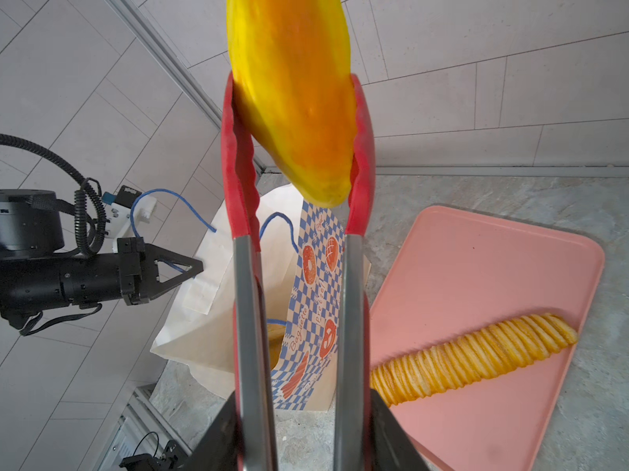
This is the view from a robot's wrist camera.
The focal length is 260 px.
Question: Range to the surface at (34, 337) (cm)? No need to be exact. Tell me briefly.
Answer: The estimated depth of the surface at (34, 337) from the camera is 53 centimeters.

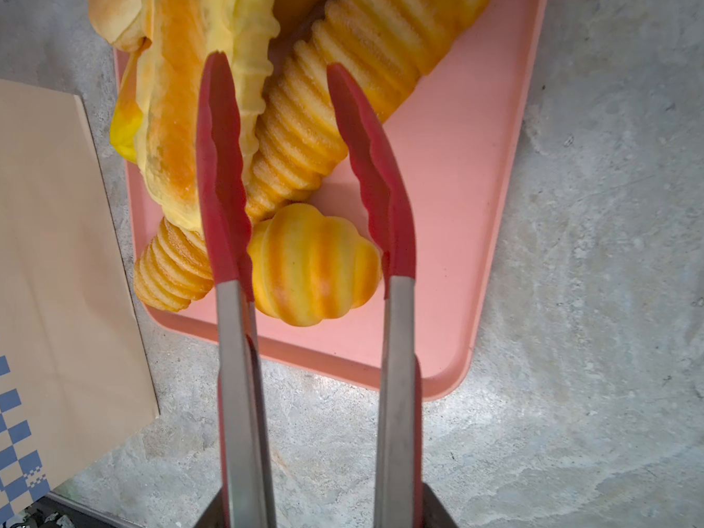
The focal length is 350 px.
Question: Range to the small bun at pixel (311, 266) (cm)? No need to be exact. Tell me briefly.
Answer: The estimated depth of the small bun at pixel (311, 266) from the camera is 19 centimeters.

